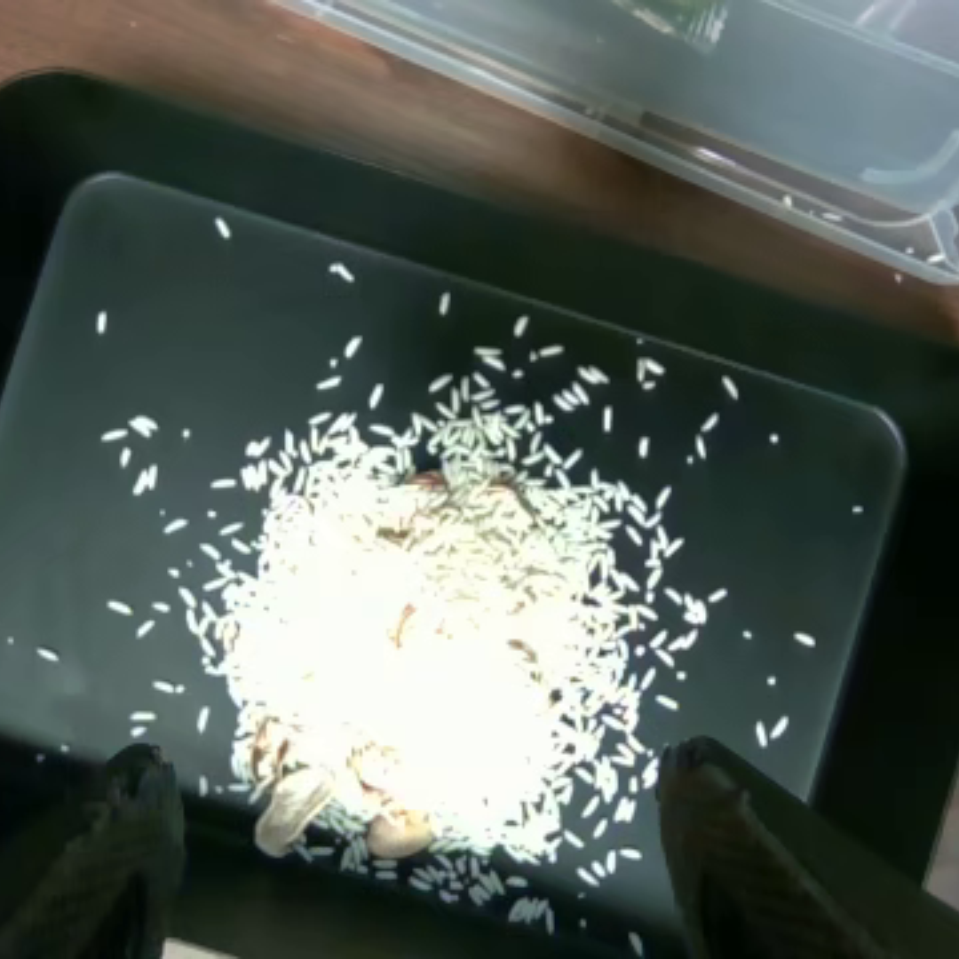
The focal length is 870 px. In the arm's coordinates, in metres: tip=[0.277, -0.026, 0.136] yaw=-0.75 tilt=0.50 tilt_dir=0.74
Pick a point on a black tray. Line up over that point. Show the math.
Black tray: pixel (851, 504)
Going straight down, the gripper lands at: (385, 629)
Offset right in the image ~ 0.131 m
Offset up in the image ~ 0.034 m
Image right, in the arm's axes = (cos(yaw), sin(yaw)) = (cos(-0.75), sin(-0.75)) = (0.732, -0.682)
Image up, in the arm's axes = (-sin(yaw), cos(yaw)) = (0.682, 0.732)
Move = offset right * image right + offset up * image up = 0.131 * (0.732, -0.682) + 0.034 * (0.682, 0.732) = (0.119, -0.064) m
New position = tip + move = (0.277, -0.026) + (0.119, -0.064) = (0.396, -0.090) m
Length of the move = sqrt(0.119**2 + (-0.064)**2) = 0.135 m
Lined up before moving (within 0.02 m)? 0.135 >= 0.02, so no
